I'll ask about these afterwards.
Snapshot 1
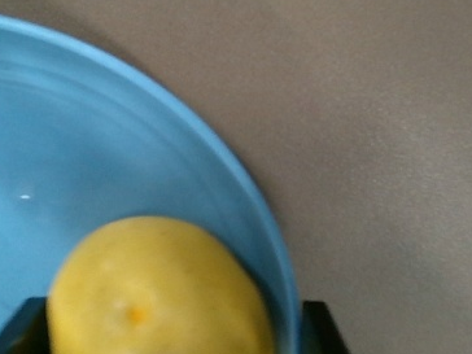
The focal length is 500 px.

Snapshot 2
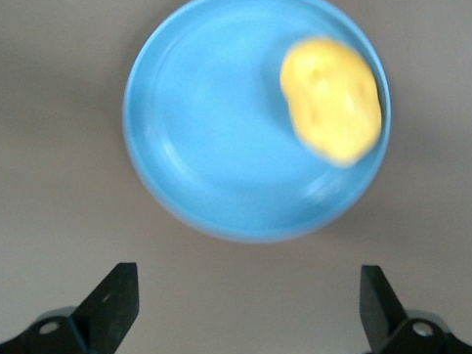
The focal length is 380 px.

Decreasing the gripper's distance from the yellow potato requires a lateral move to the right.
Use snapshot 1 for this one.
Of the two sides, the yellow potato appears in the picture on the left.
